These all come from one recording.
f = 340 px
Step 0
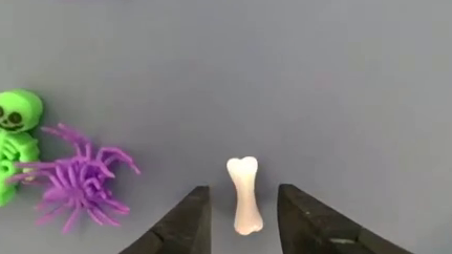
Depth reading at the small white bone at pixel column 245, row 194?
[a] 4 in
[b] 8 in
a
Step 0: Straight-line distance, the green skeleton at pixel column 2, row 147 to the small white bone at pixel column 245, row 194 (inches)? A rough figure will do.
3 in.
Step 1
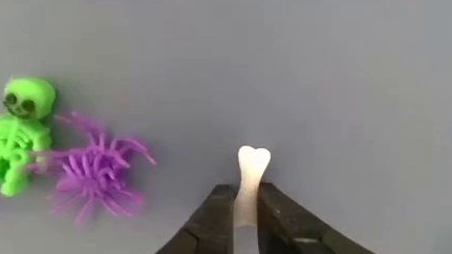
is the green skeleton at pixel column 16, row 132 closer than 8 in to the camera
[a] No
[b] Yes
b
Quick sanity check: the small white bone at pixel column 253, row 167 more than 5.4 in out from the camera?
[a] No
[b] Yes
a
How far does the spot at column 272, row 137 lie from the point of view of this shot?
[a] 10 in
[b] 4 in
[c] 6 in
b
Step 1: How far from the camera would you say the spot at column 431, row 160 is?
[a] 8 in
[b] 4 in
b
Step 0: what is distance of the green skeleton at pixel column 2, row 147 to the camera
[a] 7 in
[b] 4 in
b
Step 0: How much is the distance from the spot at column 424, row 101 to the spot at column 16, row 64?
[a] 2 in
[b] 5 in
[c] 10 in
b
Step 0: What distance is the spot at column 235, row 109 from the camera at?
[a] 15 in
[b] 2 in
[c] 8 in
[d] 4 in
d
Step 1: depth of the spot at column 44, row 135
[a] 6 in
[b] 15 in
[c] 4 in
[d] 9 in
c
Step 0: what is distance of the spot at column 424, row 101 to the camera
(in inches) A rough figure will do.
4 in.
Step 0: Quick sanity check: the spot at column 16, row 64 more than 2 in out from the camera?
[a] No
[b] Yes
b
